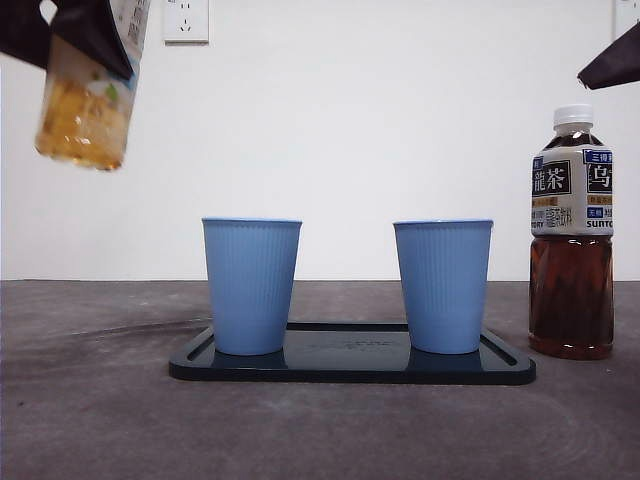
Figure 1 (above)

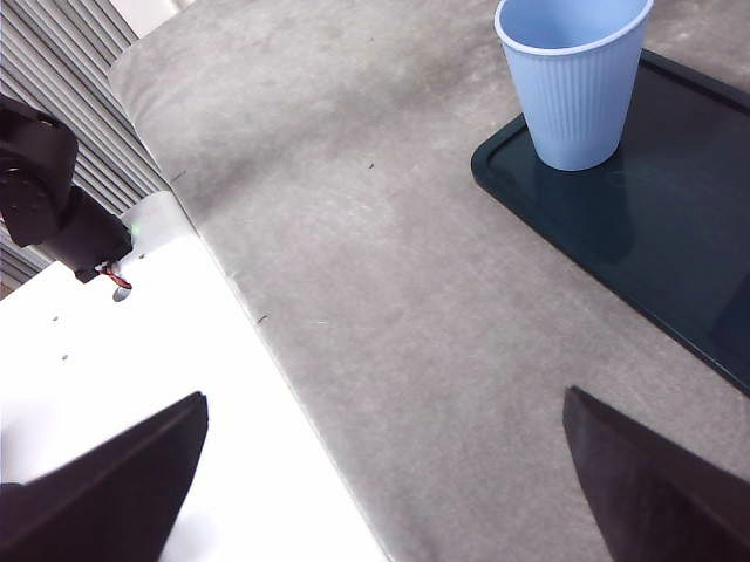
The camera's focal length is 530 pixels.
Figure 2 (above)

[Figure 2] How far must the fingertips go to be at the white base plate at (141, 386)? Around 13.0 inches, I'd say.
